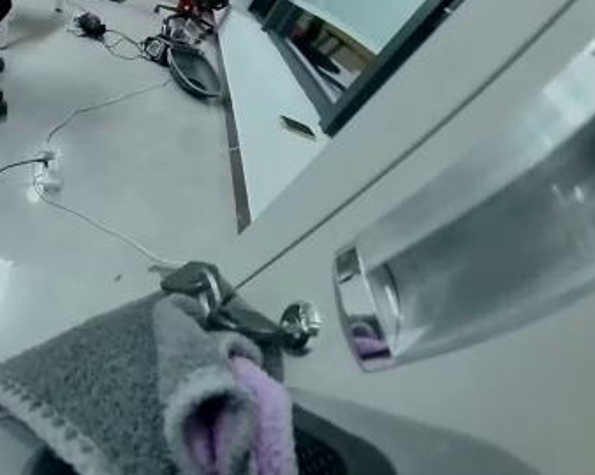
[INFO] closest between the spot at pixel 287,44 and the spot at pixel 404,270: The spot at pixel 404,270
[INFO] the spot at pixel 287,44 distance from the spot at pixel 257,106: 1.2 meters
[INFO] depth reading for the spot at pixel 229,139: 1.3 meters
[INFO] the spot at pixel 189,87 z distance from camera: 1.3 meters
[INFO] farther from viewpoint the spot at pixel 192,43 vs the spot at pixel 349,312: The spot at pixel 192,43
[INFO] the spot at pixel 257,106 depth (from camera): 1.2 meters
